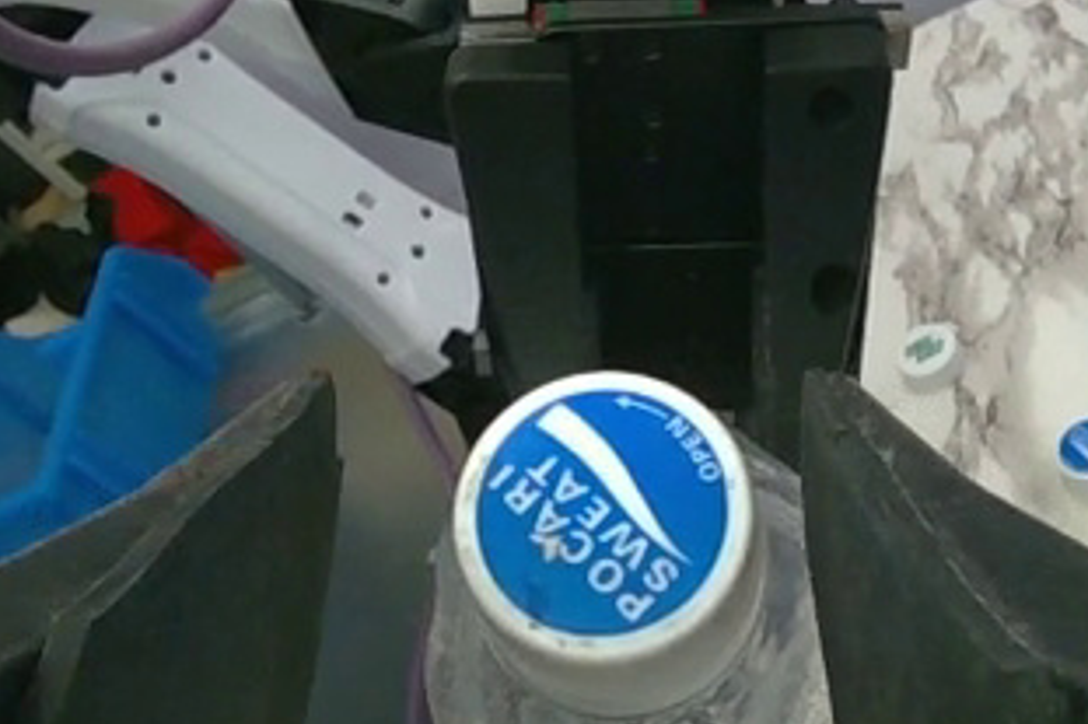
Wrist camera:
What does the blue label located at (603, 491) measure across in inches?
1.0 inches
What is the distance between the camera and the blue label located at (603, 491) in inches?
5.2 inches
